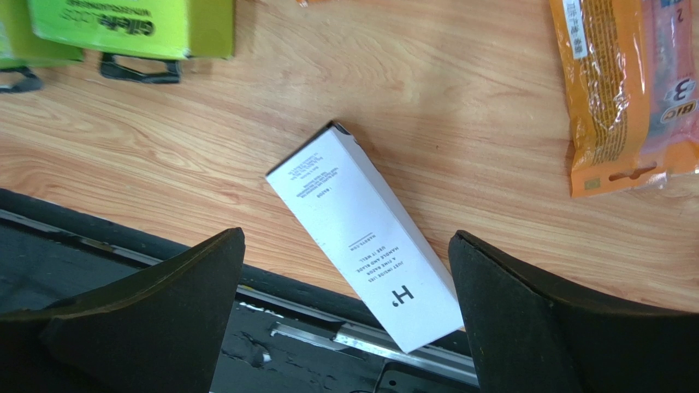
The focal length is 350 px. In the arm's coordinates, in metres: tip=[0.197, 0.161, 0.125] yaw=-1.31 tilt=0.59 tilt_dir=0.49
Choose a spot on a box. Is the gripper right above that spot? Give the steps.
Box: pixel (329, 183)
Where the gripper would land: (364, 184)
Gap right in the picture ≈ -0.023 m
Gap up in the picture ≈ 0.000 m
Picture right, in the arm's axes = (cos(yaw), sin(yaw)) = (cos(-1.31), sin(-1.31)) = (0.258, -0.966)
Picture up, in the arm's axes = (-sin(yaw), cos(yaw)) = (0.966, 0.258)
Move = gap right × picture right + gap up × picture up = -0.023 × (0.258, -0.966) + 0.000 × (0.966, 0.258) = (-0.006, 0.022) m
Goal = tip + move = (0.197, 0.161) + (-0.006, 0.022) = (0.191, 0.183) m
Length of the move = √((-0.006)² + 0.022²) = 0.023 m
Lined up (within 0.02 m)? 0.023 ≥ 0.02, so no
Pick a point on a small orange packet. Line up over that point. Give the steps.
Small orange packet: pixel (625, 37)
Where the gripper would land: (364, 184)
Gap right in the picture ≈ 0.136 m
Gap up in the picture ≈ 0.084 m
Picture right, in the arm's axes = (cos(yaw), sin(yaw)) = (cos(-1.31), sin(-1.31)) = (0.258, -0.966)
Picture up, in the arm's axes = (-sin(yaw), cos(yaw)) = (0.966, 0.258)
Move = gap right × picture right + gap up × picture up = 0.136 × (0.258, -0.966) + 0.084 × (0.966, 0.258) = (0.116, -0.110) m
Goal = tip + move = (0.197, 0.161) + (0.116, -0.110) = (0.313, 0.051) m
Length of the move = √(0.116² + (-0.110)²) = 0.160 m
Lined up before the move (within 0.02 m)? 0.160 ≥ 0.02, so no
